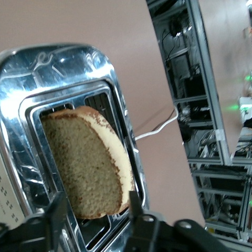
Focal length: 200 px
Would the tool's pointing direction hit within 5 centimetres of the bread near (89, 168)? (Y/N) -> Y.
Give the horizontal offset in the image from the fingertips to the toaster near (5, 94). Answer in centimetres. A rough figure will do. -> left 6
